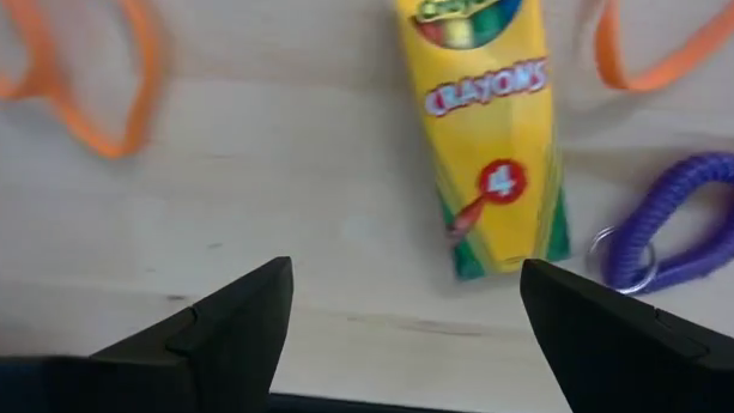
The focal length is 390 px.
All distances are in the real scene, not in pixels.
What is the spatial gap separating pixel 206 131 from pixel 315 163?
0.038 meters

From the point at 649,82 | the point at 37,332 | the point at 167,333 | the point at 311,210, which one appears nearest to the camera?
the point at 167,333

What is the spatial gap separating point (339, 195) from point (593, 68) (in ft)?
0.286

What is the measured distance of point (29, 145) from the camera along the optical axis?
0.454ft

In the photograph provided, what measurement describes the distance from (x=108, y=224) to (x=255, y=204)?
0.203 ft

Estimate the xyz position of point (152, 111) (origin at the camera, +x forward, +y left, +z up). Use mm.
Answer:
(129, 71, 32)

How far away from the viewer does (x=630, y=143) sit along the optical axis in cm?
12.0

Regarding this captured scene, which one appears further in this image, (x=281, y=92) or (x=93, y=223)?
(x=93, y=223)

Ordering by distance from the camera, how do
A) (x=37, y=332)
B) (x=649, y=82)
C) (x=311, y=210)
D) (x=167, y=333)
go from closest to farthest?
(x=167, y=333) → (x=649, y=82) → (x=311, y=210) → (x=37, y=332)

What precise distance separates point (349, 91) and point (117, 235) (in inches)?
4.27

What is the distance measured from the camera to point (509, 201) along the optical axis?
115mm

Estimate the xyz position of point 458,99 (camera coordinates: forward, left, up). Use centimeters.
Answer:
(10.3, -2.4, 2.8)

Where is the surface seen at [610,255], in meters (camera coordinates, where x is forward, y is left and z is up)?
(0.131, -0.083, -0.017)

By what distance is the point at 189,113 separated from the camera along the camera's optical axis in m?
0.128

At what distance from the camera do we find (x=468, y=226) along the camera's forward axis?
121 millimetres

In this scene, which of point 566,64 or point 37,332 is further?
point 37,332

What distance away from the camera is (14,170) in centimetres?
14.4

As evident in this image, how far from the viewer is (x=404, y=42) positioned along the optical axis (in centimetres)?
10.0

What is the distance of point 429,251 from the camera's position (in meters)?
0.143

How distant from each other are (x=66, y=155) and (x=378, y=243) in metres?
0.117

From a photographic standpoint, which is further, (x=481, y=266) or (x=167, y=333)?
(x=481, y=266)

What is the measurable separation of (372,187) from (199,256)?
0.076 metres

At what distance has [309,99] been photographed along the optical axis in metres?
0.123
